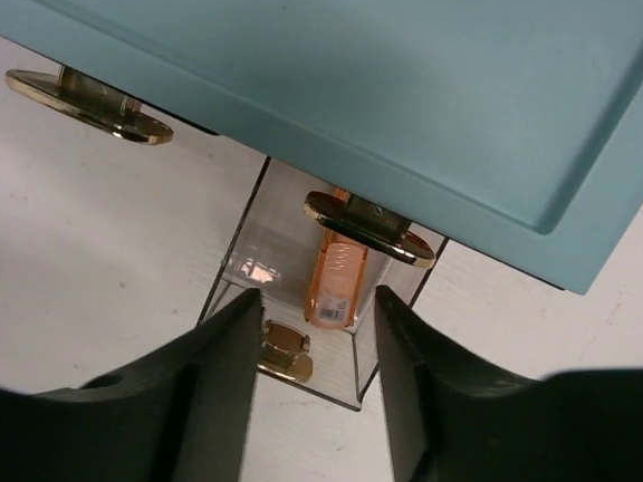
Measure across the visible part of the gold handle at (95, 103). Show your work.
True size ~ 4.0 cm
Edge pixels: (21, 70), (171, 137)
Apparent size = sqrt((171 - 21)**2 + (137 - 70)**2) = 164 px
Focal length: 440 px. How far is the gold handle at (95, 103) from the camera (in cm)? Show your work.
Distance from the camera = focal length * true size / apparent size = 440 * 4.0 / 164 = 10.7 cm
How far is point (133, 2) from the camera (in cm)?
7.9
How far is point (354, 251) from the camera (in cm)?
22.3
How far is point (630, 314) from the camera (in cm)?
25.1
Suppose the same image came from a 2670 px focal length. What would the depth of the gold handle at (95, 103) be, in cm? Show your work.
Distance from the camera = focal length * true size / apparent size = 2670 * 4.0 / 164 = 65.1 cm
